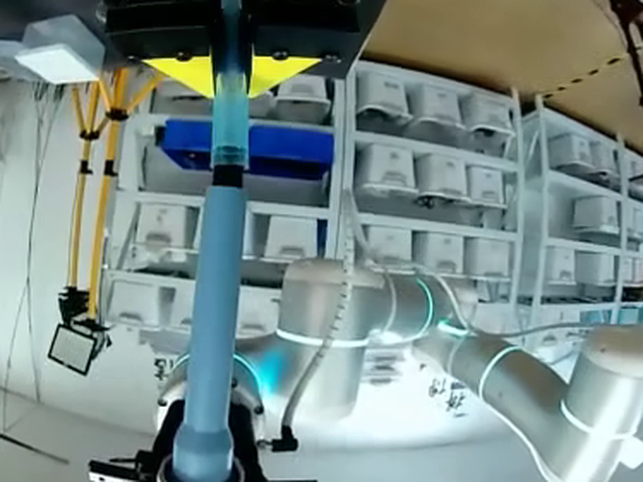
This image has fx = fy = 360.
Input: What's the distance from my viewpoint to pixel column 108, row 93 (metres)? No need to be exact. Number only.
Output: 1.5
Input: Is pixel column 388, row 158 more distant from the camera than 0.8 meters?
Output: Yes.
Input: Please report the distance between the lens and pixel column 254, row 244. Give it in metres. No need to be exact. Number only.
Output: 1.9
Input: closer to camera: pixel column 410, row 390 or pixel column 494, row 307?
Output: pixel column 494, row 307
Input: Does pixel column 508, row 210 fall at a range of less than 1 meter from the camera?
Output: No.
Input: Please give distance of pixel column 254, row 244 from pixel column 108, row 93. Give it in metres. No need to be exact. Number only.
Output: 1.1
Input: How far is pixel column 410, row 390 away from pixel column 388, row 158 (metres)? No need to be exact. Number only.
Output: 1.7
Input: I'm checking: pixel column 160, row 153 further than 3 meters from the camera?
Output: No.
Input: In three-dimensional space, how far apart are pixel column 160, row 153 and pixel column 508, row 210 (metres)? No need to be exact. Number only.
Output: 2.5
